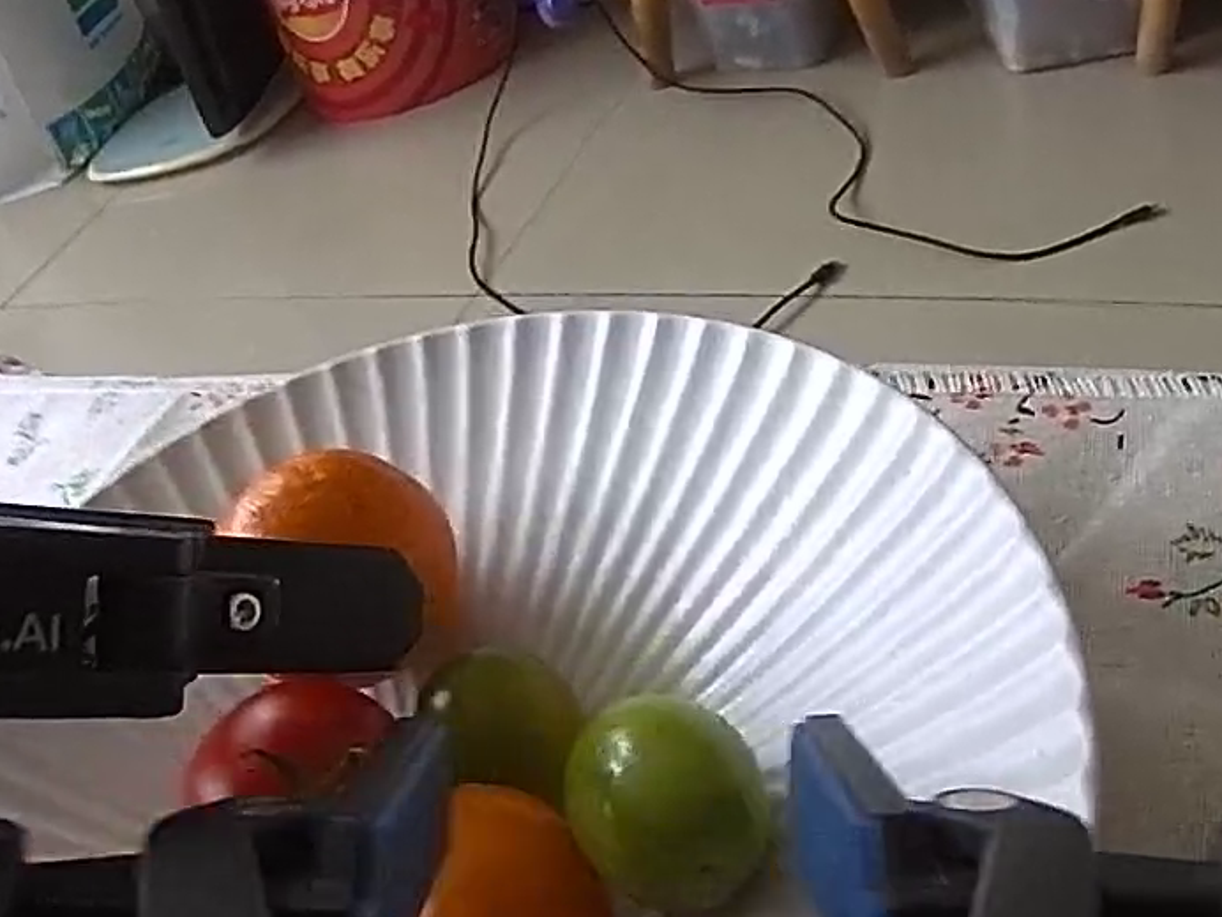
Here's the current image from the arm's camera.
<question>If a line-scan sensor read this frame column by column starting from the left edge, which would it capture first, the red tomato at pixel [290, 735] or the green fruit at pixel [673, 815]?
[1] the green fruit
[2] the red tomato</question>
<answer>[2]</answer>
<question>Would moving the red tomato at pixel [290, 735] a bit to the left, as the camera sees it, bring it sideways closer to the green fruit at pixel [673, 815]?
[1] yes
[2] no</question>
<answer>[2]</answer>
